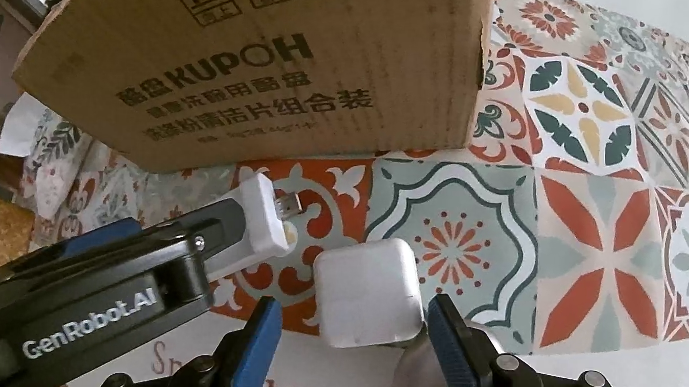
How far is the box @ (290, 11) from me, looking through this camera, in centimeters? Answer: 8.0 cm.
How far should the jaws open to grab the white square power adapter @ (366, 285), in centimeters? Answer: 4.3 cm.
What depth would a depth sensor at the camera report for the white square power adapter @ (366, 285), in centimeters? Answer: 12.8 cm.
